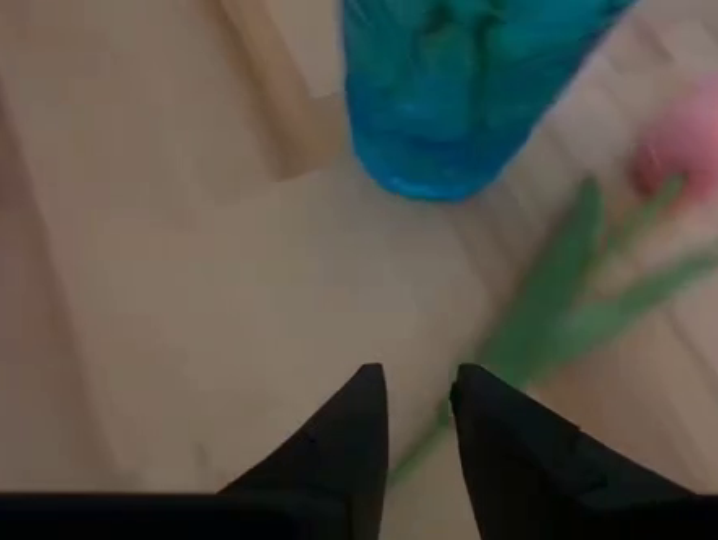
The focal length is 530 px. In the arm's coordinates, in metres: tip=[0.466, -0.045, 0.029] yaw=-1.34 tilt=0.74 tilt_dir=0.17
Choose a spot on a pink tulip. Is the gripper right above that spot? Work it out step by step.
Pink tulip: pixel (697, 126)
Going straight down, the gripper lands at: (407, 413)
Offset right in the image: about 0.102 m
Offset up in the image: about 0.098 m
Image right, in the arm's axes = (cos(yaw), sin(yaw)) = (cos(-1.34), sin(-1.34)) = (0.229, -0.973)
Image up, in the arm's axes = (-sin(yaw), cos(yaw)) = (0.973, 0.229)
Move = offset right * image right + offset up * image up = 0.102 * (0.229, -0.973) + 0.098 * (0.973, 0.229) = (0.119, -0.077) m
New position = tip + move = (0.466, -0.045) + (0.119, -0.077) = (0.585, -0.122) m
Length of the move = sqrt(0.119^2 + (-0.077)^2) = 0.142 m
Lined up (within 0.02 m)? 0.142 >= 0.02, so no
